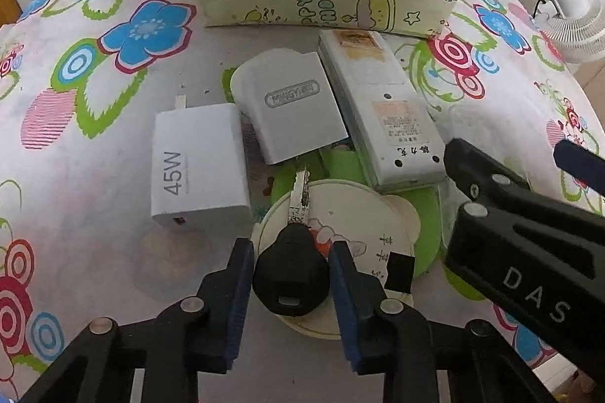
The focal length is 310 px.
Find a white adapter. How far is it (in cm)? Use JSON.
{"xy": [289, 105], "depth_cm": 13.9}
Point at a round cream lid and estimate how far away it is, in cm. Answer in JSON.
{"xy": [365, 219], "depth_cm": 13.7}
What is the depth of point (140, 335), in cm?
6.9
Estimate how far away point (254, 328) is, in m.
0.128
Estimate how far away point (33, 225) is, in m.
0.137
